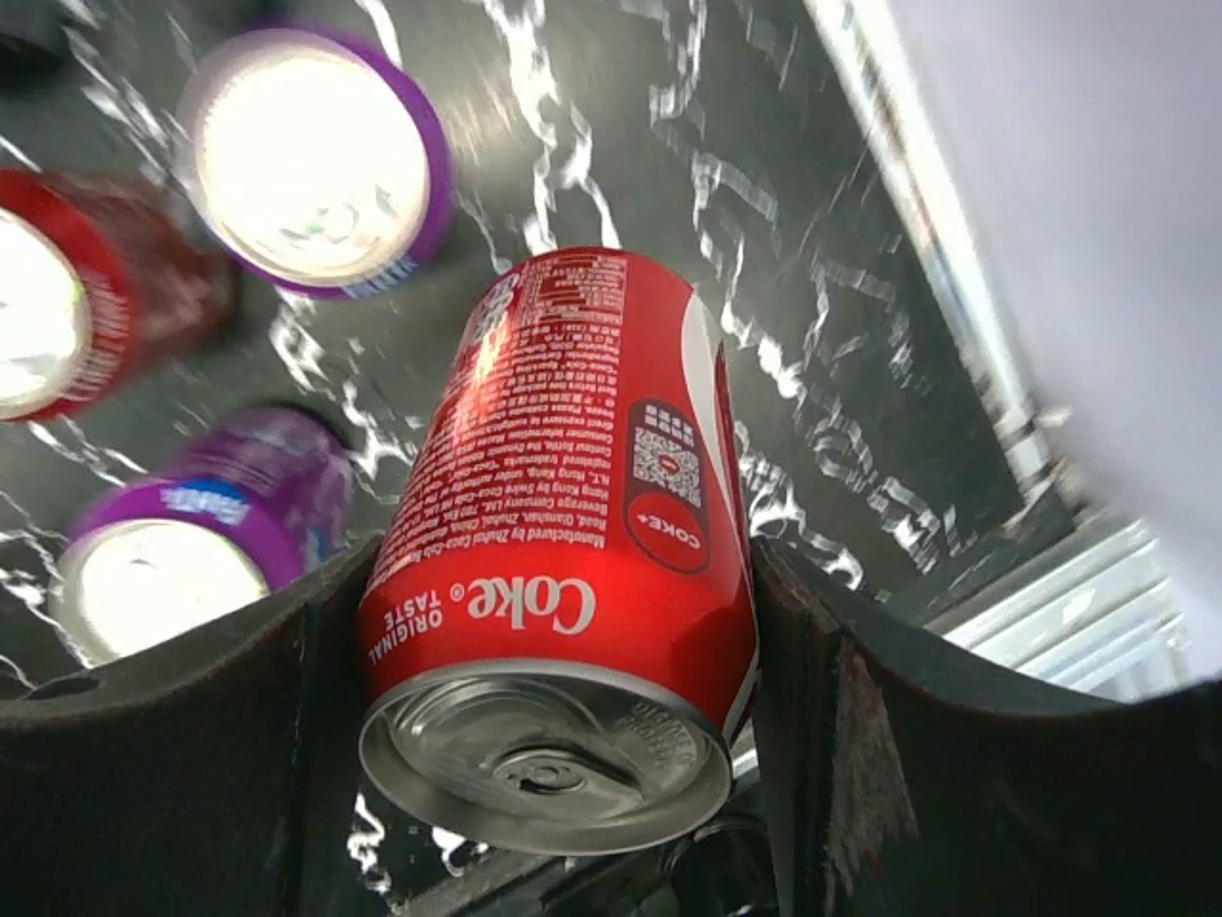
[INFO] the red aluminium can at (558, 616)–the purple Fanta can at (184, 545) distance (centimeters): 15.1
